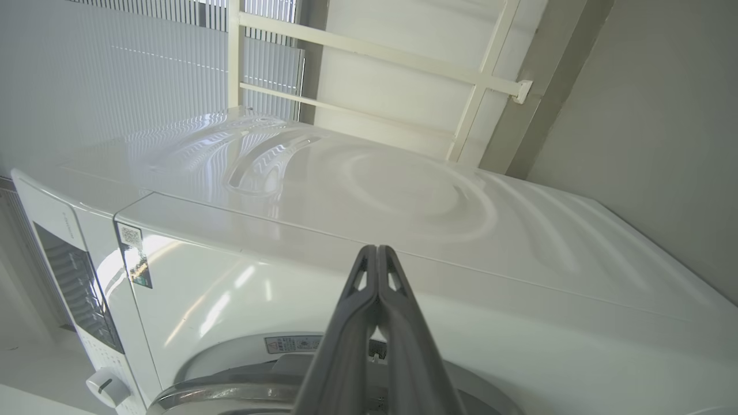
**Check whether the camera can see a washing machine.**
Yes.

**How much distance separates the camera from the point at (222, 214)?**
Depth: 0.257m.

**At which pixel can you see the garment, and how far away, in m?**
I don't see the garment anywhere in the frame.

**Find the distance between the point at (240, 248) and the camera.**
That's 0.225m.

